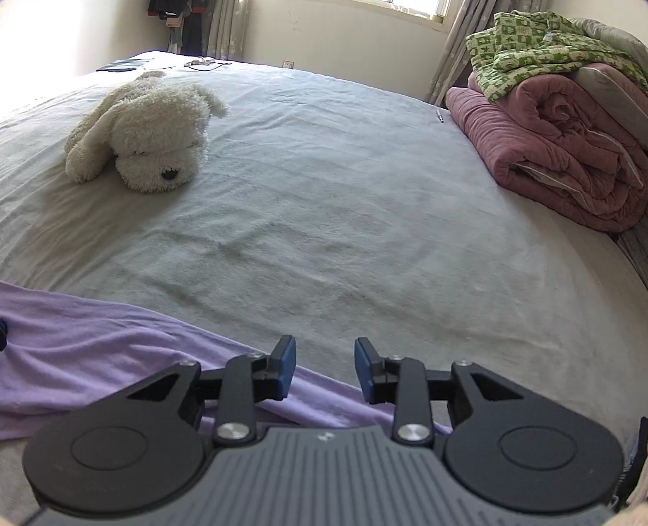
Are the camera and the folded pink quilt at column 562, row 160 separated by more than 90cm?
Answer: nope
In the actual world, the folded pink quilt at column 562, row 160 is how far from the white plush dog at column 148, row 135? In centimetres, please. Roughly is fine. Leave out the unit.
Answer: 74
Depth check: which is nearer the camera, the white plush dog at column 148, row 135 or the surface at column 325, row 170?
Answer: white plush dog at column 148, row 135
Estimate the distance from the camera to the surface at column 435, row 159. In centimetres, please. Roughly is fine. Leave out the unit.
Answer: 55
